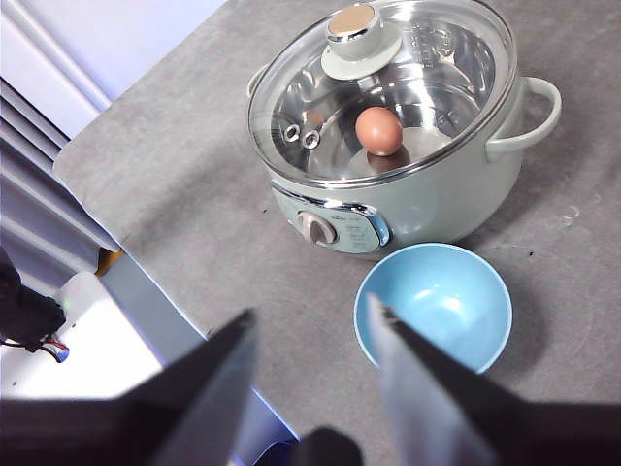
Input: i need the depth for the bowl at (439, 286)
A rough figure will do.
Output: 39 cm
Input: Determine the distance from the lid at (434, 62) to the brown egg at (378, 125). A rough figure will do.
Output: 9 cm
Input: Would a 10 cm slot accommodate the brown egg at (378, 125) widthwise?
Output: yep
